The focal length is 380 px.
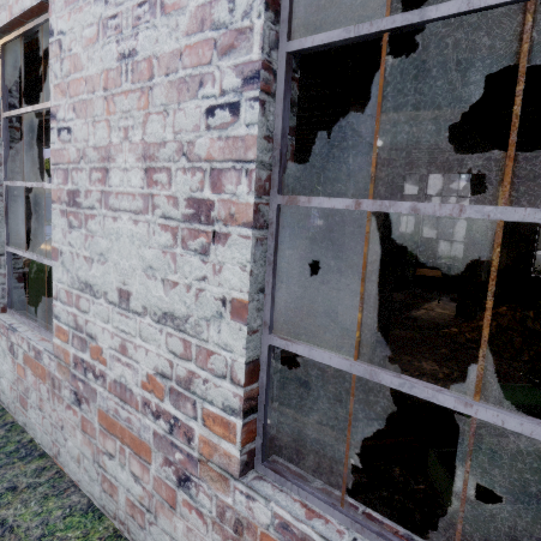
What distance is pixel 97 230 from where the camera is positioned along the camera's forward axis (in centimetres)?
316

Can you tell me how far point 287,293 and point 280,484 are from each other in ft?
30.9

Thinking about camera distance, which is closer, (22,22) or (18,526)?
(18,526)

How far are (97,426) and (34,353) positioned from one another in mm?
1390

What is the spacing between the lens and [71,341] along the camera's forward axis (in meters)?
3.66

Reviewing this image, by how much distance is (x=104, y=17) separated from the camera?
9.33ft

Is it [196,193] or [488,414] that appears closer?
[488,414]

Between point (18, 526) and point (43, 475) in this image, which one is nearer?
point (18, 526)

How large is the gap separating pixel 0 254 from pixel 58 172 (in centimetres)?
213

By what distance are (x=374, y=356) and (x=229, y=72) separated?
414 centimetres

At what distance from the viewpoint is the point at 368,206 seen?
1.68 metres

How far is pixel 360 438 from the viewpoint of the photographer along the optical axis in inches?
165

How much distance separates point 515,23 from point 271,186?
133 inches

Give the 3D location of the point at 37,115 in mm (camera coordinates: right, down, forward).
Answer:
(-6338, -4305, 11336)

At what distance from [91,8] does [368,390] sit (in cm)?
495

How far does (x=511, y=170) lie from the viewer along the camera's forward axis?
1055 centimetres

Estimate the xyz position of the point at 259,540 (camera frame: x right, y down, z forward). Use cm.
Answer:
(-4, 148, 218)

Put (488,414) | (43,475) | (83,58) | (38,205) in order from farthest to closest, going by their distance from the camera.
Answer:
1. (38,205)
2. (43,475)
3. (83,58)
4. (488,414)

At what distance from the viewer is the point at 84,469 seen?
12.1 ft

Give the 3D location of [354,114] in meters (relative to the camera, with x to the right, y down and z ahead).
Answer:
(1.08, -1.97, 4.70)

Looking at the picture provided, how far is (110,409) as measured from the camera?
3249 millimetres

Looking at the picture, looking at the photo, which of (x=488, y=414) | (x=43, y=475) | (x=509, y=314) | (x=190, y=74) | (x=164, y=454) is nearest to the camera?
(x=488, y=414)

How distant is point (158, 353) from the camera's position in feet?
8.91
